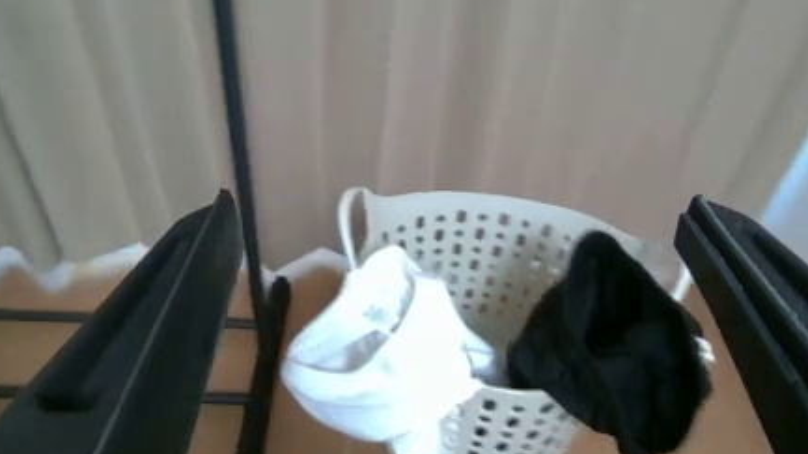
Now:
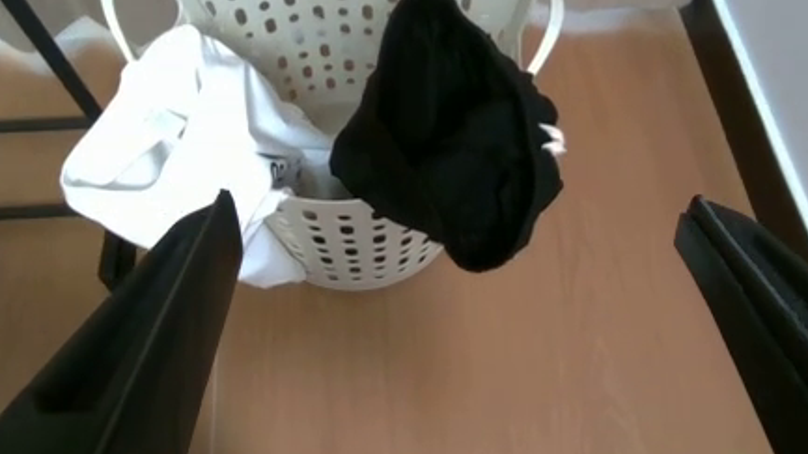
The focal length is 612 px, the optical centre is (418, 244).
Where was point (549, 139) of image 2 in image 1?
[701, 349]
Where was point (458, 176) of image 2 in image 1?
[620, 378]
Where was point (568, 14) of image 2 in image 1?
hidden
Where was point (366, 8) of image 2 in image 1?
[496, 248]
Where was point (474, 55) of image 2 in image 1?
[630, 284]
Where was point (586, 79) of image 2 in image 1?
hidden
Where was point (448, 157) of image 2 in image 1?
[611, 362]
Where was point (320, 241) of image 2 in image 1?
[480, 434]
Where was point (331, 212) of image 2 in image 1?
[509, 402]
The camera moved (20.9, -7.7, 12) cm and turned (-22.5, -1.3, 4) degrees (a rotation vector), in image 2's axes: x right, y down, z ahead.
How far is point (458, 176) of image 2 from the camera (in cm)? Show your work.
In image 1: (620, 378)
Lens distortion: small
Without the rotation = (620, 378) rotated by (22.5, 1.3, -4) degrees = (635, 120)
Disparity in x = 635 − 458 = 177 px
Pixels from centre = 635 − 418 = 217 px
Depth = (focal length × move right − pixels from centre × move ahead) ÷ disparity = (612 × 20.9 − 217 × 12) ÷ 177 = (12790.8 − 2604) ÷ 177 = 10186.8 ÷ 177 = 57.6 cm
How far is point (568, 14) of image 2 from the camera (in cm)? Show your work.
In image 1: hidden, so can't triangulate
Depth ≈ 113.3 cm
